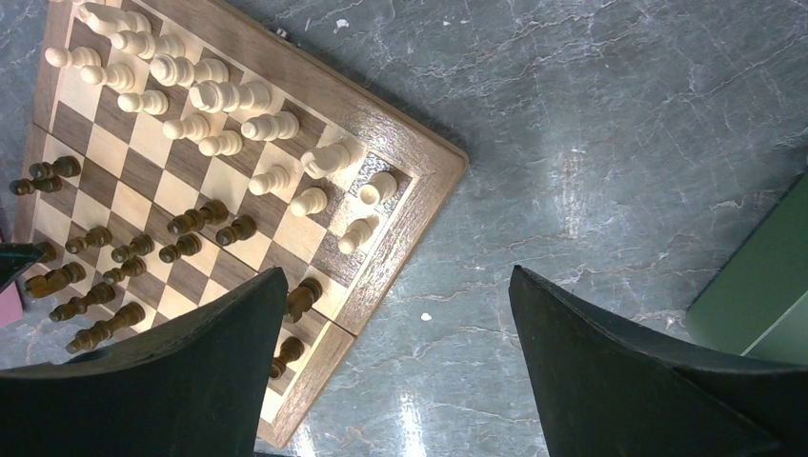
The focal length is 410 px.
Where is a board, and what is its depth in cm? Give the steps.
Pixel: (147, 178)
Opposite edges: (37, 84), (378, 305)
Size in pixels = sqrt((378 - 37)**2 + (305 - 84)**2) = 406 px
Real size ~ 28.7 cm
Depth = focal length * real size / size in pixels = 410 * 28.7 / 406 = 29.0 cm
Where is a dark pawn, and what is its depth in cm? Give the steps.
Pixel: (242, 228)
Opposite edges: (219, 243), (253, 221)
Size in pixels = sqrt((253 - 219)**2 + (243 - 221)**2) = 40 px
Real size ~ 2.8 cm
Depth = focal length * real size / size in pixels = 410 * 2.8 / 40 = 28.7 cm
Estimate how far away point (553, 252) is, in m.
0.263
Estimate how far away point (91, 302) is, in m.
0.319
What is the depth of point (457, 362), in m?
0.304
